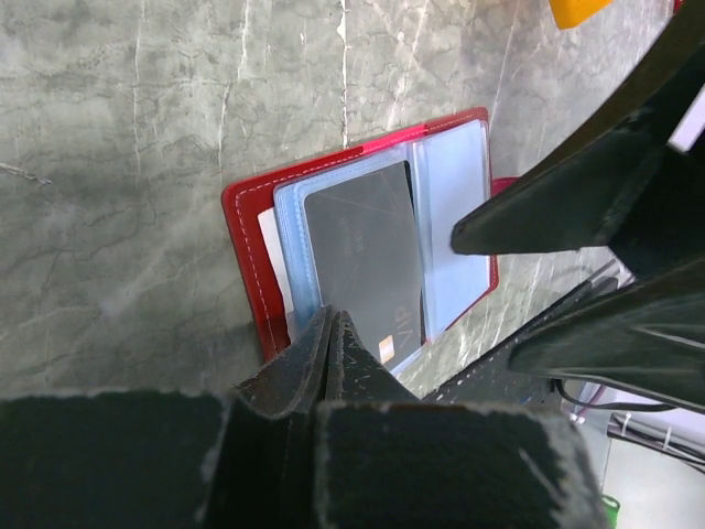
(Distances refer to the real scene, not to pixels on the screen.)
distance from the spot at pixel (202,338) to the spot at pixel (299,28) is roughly 4 inches
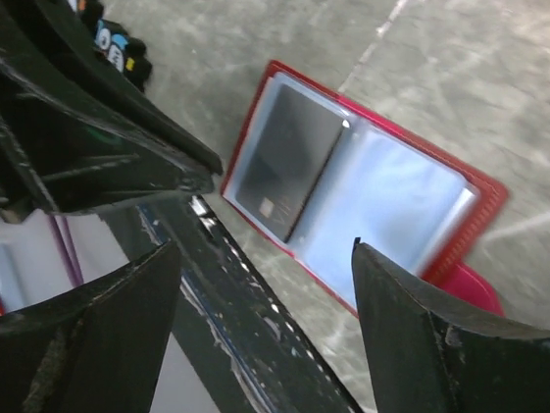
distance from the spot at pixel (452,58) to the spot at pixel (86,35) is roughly 7 inches
